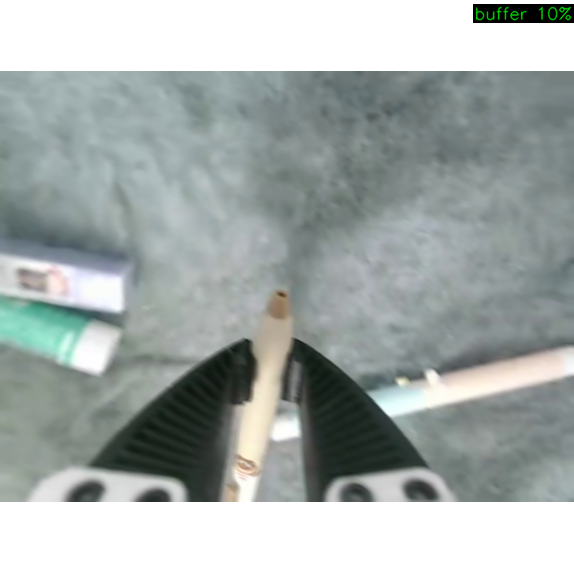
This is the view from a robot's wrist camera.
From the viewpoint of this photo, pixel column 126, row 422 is 0.19 m away.
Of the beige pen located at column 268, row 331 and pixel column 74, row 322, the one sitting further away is pixel column 74, row 322.
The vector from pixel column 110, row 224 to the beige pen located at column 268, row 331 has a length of 0.07 m.
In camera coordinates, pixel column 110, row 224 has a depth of 0.15 m.
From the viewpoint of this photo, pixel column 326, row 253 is 0.15 m away.
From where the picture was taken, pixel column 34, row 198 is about 0.14 m away.
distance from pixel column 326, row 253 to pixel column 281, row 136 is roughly 0.04 m
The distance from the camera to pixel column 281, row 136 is 0.13 m.
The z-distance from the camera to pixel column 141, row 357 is 0.17 m.
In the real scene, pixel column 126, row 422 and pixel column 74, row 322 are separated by 0.06 m, point to point.
